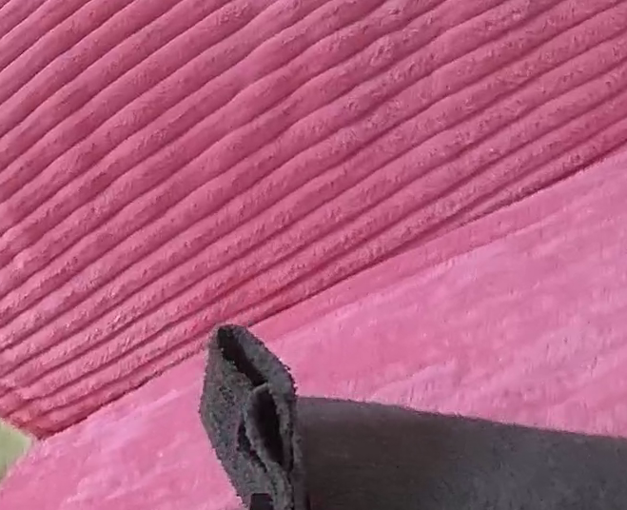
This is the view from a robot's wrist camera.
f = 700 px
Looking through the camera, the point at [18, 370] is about 50.7 centimeters away.
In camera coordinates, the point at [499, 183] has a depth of 43.4 centimeters.
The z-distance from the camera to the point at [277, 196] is 44.3 centimeters.
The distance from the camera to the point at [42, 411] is 52.2 centimeters.
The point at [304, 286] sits 46.4 centimeters from the camera.
